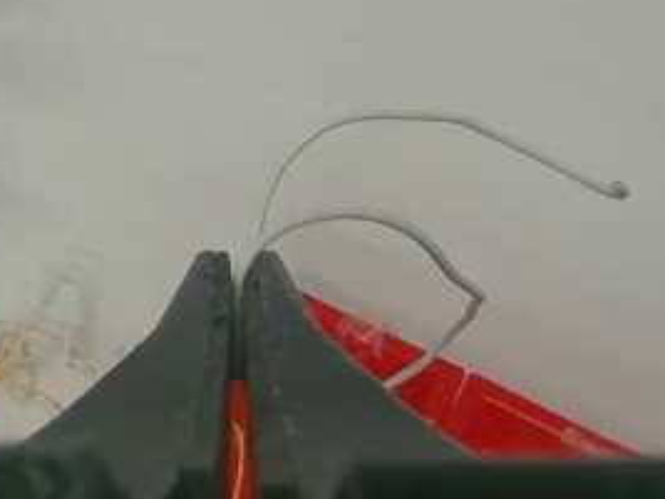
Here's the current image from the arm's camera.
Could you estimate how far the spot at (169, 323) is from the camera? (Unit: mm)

Close to 110 millimeters.

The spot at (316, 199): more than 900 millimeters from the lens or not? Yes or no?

no

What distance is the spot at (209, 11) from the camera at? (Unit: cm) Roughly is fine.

It's roughly 70 centimeters from the lens.

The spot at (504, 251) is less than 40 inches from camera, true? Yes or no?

yes

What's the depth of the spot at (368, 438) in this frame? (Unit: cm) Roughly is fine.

The depth is 8 centimeters.

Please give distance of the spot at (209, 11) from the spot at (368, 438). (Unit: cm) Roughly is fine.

About 65 centimeters apart.

